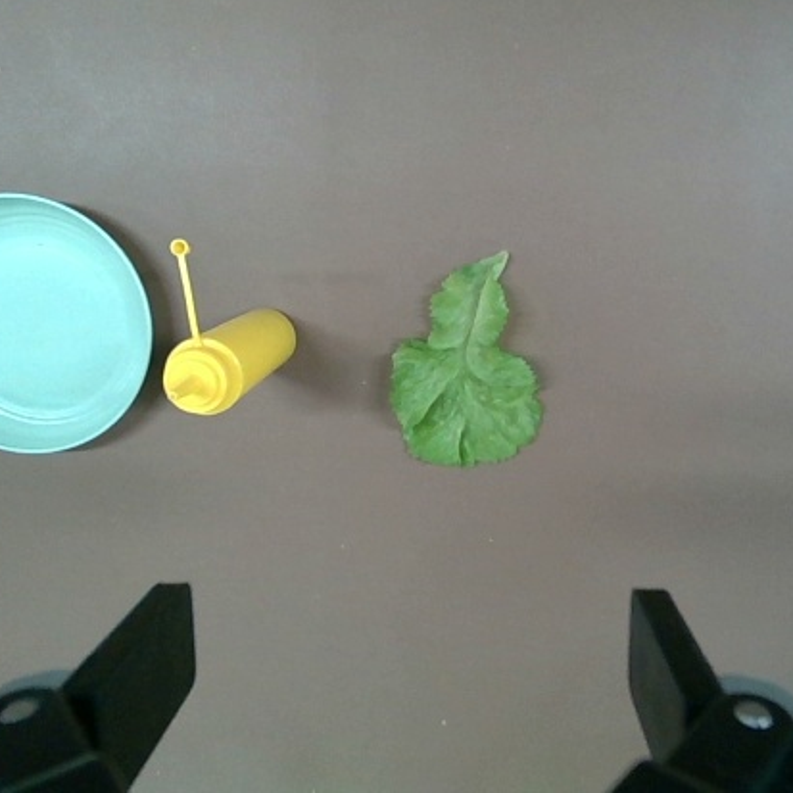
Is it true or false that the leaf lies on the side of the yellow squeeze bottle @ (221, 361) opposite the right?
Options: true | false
false

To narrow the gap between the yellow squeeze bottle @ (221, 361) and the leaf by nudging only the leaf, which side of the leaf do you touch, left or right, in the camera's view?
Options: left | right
right

